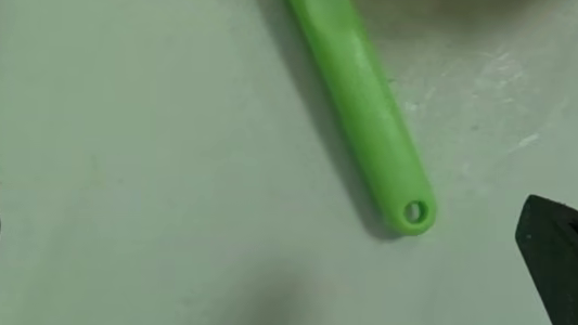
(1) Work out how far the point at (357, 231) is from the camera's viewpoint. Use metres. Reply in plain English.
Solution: Relative to the camera, the point at (357, 231) sits at a depth of 0.194 m.
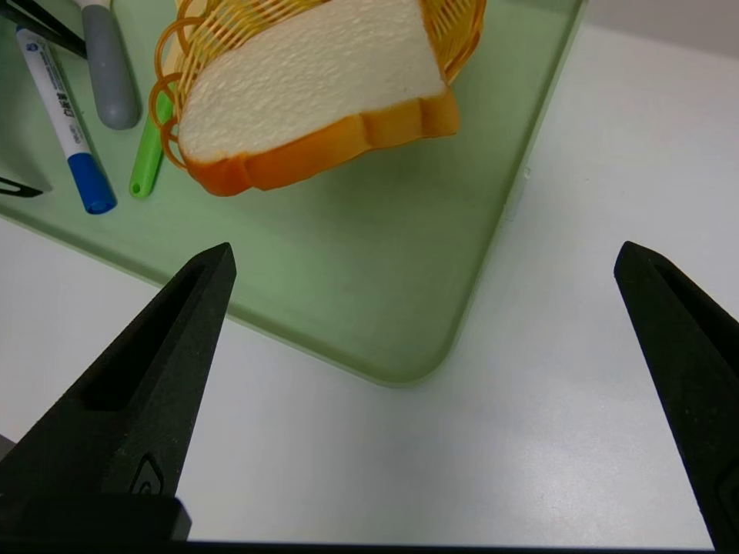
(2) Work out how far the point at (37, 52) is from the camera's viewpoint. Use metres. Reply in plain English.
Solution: Relative to the camera, the point at (37, 52) sits at a depth of 0.341 m.
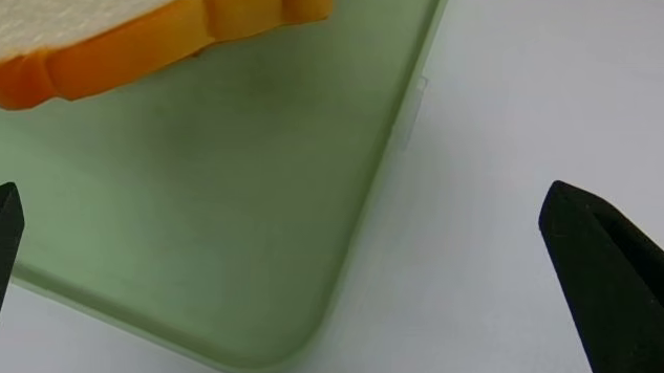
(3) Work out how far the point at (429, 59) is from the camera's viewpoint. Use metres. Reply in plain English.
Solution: Relative to the camera, the point at (429, 59) sits at a depth of 0.291 m.
